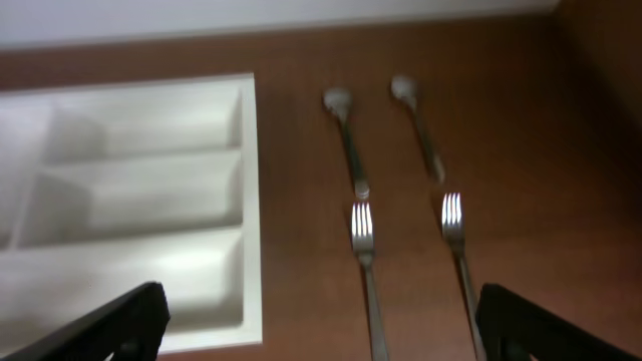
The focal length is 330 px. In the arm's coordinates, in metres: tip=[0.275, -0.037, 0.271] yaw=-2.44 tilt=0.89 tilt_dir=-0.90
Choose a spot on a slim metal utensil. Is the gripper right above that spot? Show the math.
Slim metal utensil: pixel (337, 98)
Going straight down, the gripper lands at: (309, 329)
Error right in the picture: about 0.036 m
Error up in the picture: about 0.310 m
Picture right, in the arm's axes = (cos(yaw), sin(yaw)) = (cos(-2.44), sin(-2.44)) = (-0.764, -0.645)
Picture up, in the arm's axes = (-sin(yaw), cos(yaw)) = (0.645, -0.764)
Move = error right * picture right + error up * picture up = 0.036 * (-0.764, -0.645) + 0.310 * (0.645, -0.764) = (0.172, -0.260) m
Goal = tip + move = (0.275, -0.037) + (0.172, -0.260) = (0.447, -0.297) m
Distance to move = sqrt(0.172^2 + (-0.260)^2) = 0.312 m
Lined up (within 0.02 m)? 0.312 >= 0.02, so no
